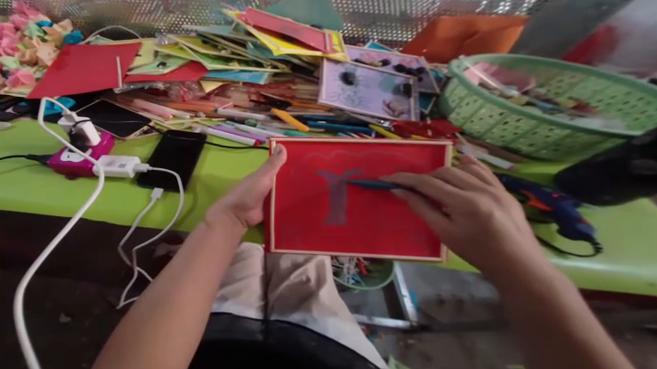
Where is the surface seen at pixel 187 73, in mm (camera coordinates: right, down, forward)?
(-226, -252, 421)

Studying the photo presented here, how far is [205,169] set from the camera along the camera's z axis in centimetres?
39.6

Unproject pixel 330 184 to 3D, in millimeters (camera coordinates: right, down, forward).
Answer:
(1, 0, 368)

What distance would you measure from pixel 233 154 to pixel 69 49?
52.5 centimetres

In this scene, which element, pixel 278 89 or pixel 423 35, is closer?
pixel 278 89

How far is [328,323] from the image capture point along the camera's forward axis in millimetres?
560

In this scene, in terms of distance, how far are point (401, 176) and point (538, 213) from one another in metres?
0.258

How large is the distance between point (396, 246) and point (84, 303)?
1064mm

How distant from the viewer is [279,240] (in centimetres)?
36.7

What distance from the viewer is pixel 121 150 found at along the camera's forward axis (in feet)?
1.198

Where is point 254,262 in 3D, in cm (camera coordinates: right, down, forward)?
(-14.8, 21.5, 61.1)

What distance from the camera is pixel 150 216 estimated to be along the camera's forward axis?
0.322 metres

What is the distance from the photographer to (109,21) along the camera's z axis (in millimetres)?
525

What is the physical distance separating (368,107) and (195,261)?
1.480 feet

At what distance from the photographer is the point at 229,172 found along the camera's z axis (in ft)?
1.348

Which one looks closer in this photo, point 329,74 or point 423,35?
point 329,74

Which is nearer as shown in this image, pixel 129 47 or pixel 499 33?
pixel 129 47

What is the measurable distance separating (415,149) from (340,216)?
0.435ft

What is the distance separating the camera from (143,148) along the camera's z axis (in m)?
0.382

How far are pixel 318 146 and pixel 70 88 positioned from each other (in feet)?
1.562

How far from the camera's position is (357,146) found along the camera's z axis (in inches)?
14.48
